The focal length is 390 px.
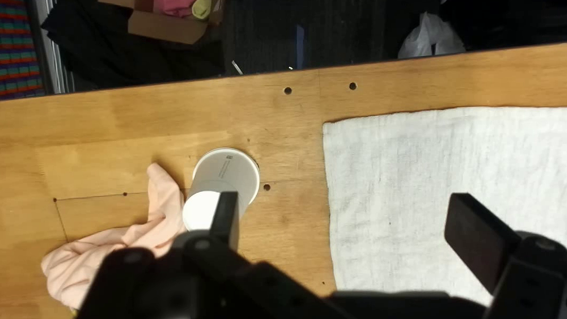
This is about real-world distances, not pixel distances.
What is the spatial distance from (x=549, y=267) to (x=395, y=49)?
1.423 meters

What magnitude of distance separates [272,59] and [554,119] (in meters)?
1.062

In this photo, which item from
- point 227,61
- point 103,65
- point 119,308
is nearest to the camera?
point 119,308

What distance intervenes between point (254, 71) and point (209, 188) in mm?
1081

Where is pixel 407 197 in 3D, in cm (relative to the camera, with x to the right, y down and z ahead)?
(16.5, 5.0, 52.6)

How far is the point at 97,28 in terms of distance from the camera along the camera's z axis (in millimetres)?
1238

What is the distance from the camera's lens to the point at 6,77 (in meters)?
1.124

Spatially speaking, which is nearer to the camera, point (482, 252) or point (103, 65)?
point (482, 252)

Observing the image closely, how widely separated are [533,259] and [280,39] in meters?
1.382

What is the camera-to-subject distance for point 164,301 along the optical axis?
111 millimetres

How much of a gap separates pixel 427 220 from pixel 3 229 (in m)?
0.613

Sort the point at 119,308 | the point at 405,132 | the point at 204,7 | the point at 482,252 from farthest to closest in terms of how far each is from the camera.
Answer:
1. the point at 204,7
2. the point at 405,132
3. the point at 482,252
4. the point at 119,308

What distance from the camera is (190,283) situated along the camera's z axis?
11.2 cm

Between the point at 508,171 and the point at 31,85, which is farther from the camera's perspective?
the point at 31,85

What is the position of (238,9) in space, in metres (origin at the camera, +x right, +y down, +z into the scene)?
(-0.163, -0.537, 1.380)

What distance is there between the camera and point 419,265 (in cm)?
55.3

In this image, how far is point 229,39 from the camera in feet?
4.619

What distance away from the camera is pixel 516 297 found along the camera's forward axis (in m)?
0.089

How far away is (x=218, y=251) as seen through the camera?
0.112 metres

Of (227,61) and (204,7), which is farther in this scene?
(227,61)

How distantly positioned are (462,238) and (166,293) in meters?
0.109

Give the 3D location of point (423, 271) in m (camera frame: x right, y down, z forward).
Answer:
(0.196, 0.157, 0.556)

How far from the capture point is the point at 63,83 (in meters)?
1.363
